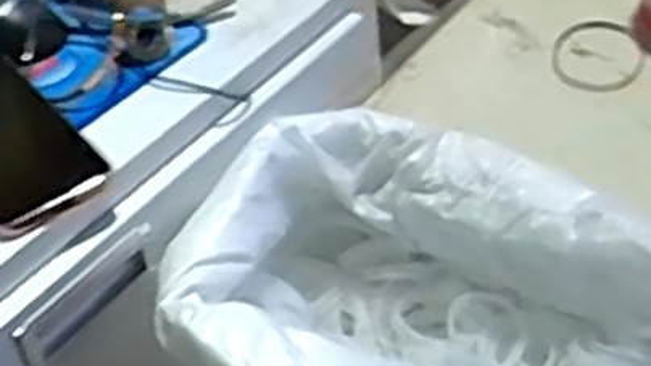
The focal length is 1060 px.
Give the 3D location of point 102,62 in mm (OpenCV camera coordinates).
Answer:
(-151, -83, 746)

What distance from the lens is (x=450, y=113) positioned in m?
0.872

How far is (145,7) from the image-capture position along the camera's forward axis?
2.421 ft

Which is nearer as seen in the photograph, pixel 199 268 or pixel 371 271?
pixel 199 268

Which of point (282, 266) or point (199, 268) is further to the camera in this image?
point (282, 266)

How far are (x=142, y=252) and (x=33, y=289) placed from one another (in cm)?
8.1

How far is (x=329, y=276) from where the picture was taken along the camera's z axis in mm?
841

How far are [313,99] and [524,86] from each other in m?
0.183

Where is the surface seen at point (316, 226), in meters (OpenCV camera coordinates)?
(-0.006, 0.035, 0.860)

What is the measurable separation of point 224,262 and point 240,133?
0.112 metres

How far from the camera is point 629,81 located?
2.828 feet

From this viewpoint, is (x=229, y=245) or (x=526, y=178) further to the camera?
(x=526, y=178)

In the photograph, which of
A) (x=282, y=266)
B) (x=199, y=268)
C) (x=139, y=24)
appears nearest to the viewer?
(x=199, y=268)

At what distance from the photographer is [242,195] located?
2.312 feet

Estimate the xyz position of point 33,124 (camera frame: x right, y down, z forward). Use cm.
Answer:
(-18.1, -3.6, 68.9)

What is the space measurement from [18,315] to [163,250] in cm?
10.5

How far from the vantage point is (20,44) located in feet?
2.450

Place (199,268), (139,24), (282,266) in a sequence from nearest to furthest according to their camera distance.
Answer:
(199,268), (139,24), (282,266)

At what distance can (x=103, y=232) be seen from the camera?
2.175 feet

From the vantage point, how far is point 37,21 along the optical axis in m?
0.767

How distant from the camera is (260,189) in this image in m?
0.721

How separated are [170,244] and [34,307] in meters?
0.093

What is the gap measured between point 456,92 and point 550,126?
3.35 inches
